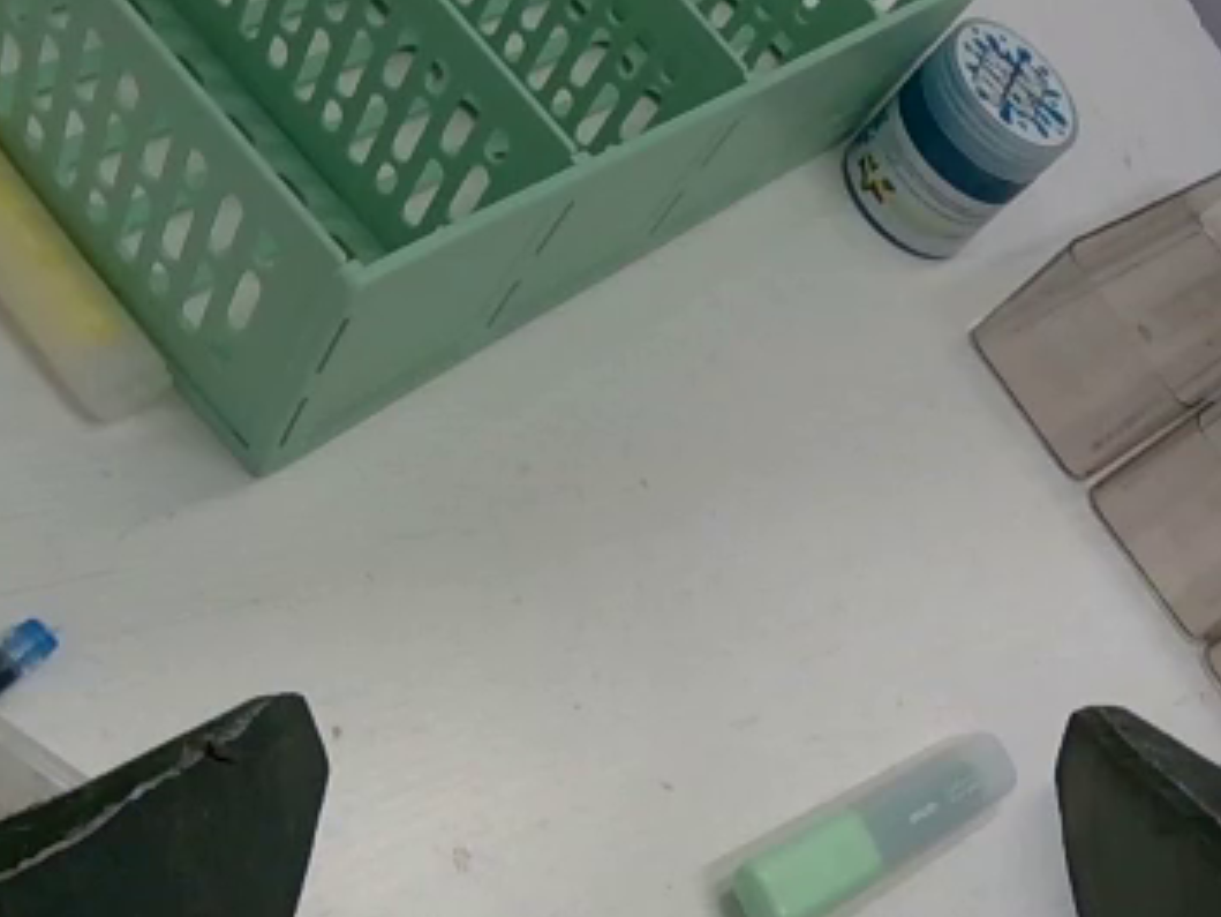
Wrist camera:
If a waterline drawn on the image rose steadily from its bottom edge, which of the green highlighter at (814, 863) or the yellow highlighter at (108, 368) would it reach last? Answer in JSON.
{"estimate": "the yellow highlighter"}
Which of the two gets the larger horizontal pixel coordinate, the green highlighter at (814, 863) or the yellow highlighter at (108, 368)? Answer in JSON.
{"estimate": "the green highlighter"}
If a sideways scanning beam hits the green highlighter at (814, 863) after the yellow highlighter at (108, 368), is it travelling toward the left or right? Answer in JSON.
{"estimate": "right"}
